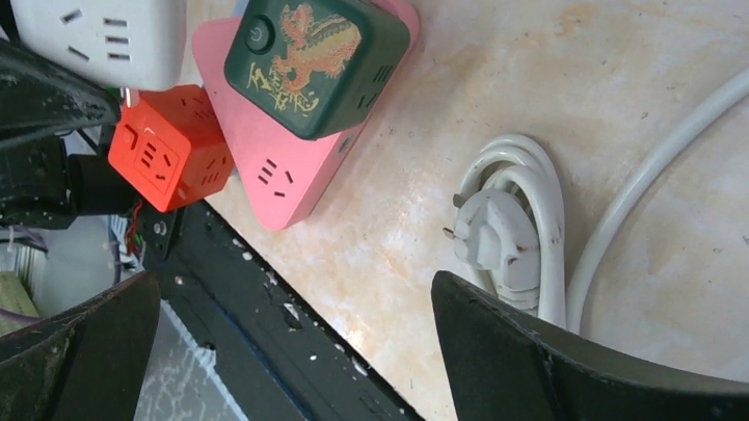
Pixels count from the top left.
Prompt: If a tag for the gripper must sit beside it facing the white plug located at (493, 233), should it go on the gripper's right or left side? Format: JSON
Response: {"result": "right"}

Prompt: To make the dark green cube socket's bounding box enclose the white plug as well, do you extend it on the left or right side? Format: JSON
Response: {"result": "right"}

